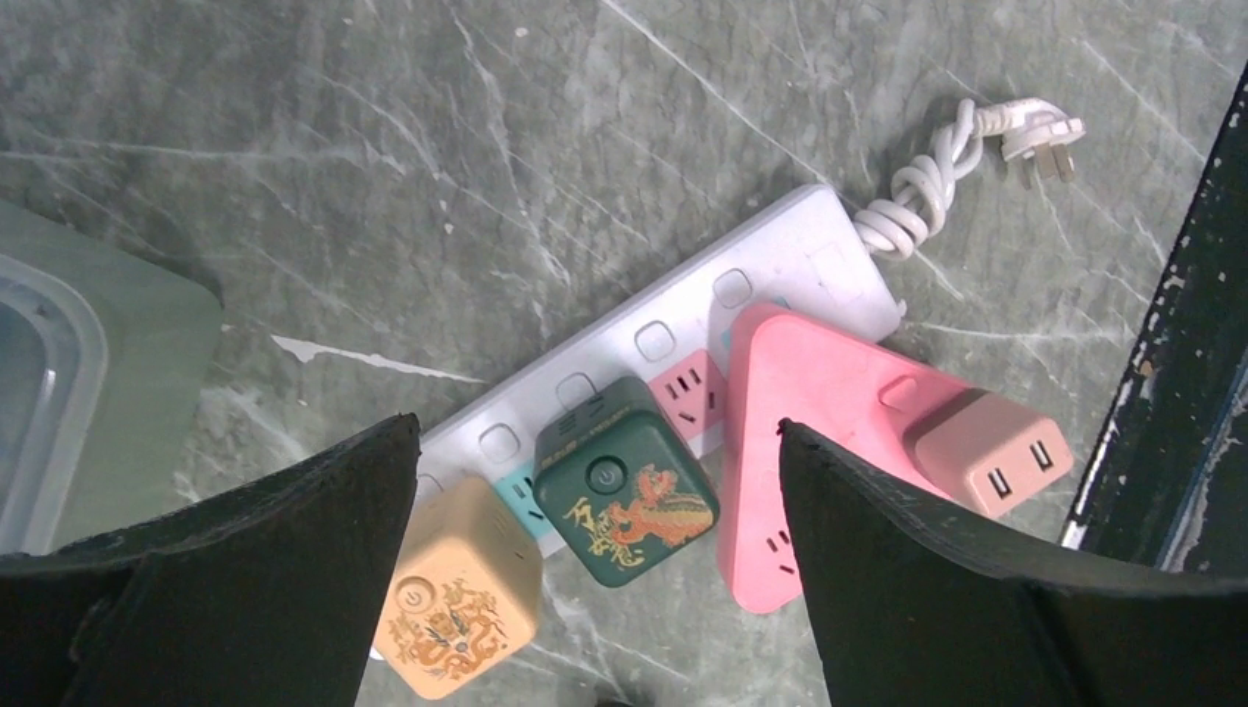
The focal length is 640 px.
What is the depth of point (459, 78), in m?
0.286
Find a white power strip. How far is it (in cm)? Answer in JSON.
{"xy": [791, 261], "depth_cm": 28.3}
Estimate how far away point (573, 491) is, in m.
0.233
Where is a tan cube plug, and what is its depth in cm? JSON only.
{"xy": [456, 625], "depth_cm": 23.8}
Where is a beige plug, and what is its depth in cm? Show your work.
Position in the image: (989, 452)
Edge pixels: (960, 408), (1023, 498)
Apparent size = √((1023 - 960)² + (498 - 408)²) = 110 px
Actual size ≈ 4.1 cm
Distance = focal length × actual size / apparent size = 640 × 4.1 / 110 = 23.9 cm
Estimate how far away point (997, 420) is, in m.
0.239
